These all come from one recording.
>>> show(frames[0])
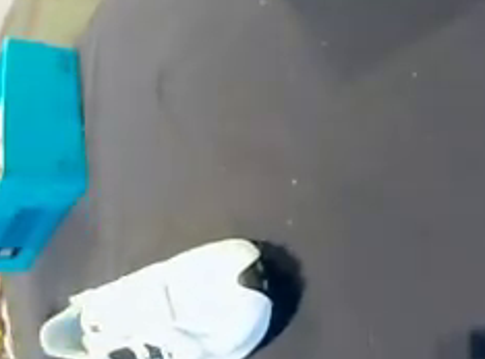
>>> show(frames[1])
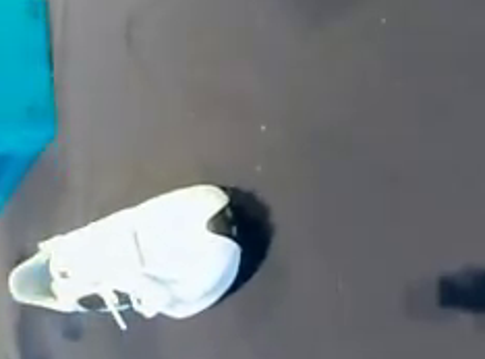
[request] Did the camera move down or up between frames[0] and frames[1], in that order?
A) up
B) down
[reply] B
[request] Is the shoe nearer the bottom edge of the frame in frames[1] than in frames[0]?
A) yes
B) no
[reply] B
